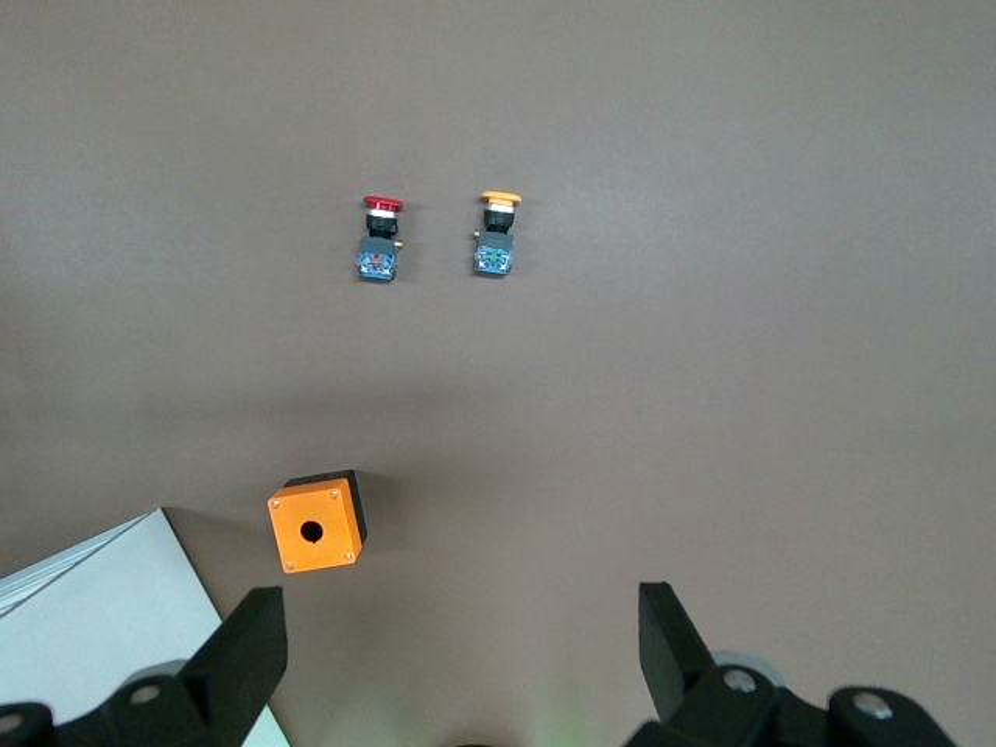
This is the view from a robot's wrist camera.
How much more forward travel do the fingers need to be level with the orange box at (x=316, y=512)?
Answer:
40.2 cm
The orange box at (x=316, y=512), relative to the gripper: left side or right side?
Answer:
Left
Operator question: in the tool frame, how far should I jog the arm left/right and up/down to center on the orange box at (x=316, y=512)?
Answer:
Left: 16.2 cm / down: 11.8 cm
